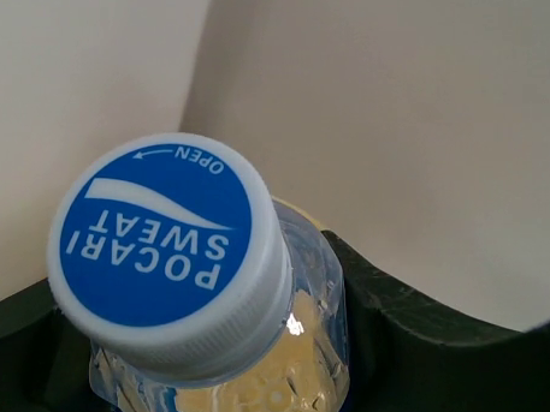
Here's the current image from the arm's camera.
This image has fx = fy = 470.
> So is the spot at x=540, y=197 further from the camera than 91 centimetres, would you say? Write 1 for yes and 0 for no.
0
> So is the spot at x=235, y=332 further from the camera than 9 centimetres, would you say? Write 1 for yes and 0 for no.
0
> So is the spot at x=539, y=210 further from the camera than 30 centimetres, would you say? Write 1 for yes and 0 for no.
1
